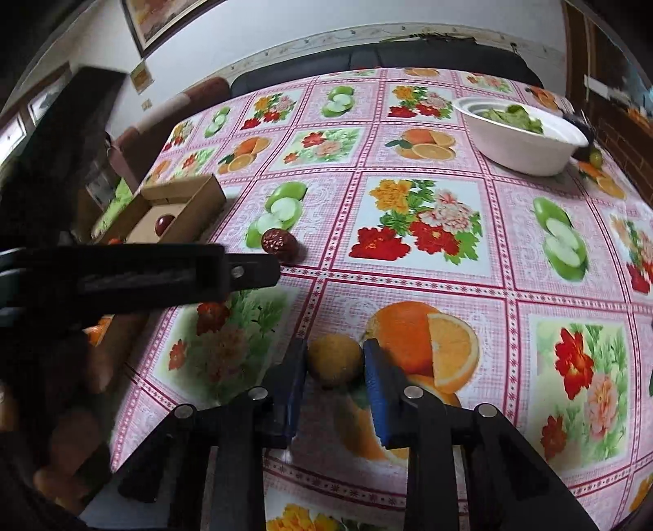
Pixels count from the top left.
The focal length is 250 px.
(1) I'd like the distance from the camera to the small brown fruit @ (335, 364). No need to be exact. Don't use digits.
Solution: Four inches.
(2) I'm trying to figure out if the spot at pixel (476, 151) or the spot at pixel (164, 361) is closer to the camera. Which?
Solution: The spot at pixel (164, 361).
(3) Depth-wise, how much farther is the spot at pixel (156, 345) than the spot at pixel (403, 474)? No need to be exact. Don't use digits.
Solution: Three inches.
